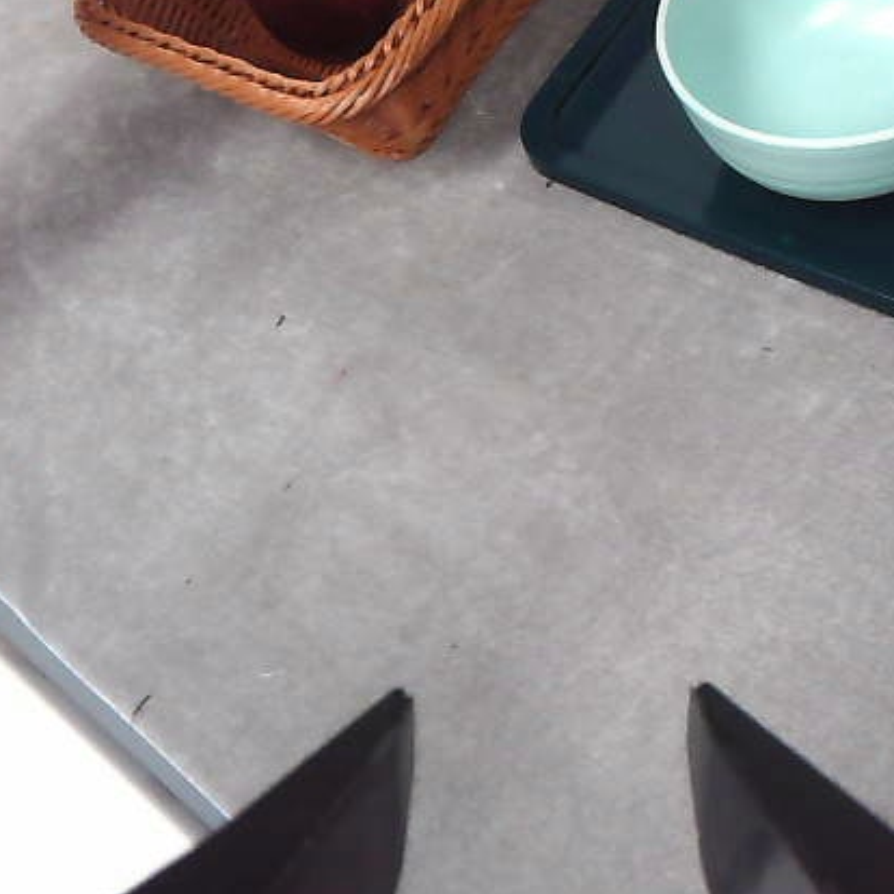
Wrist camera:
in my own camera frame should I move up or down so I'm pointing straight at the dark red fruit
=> up
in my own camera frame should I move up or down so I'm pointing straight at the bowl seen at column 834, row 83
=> up
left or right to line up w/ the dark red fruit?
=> left
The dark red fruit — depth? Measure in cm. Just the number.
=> 41.0
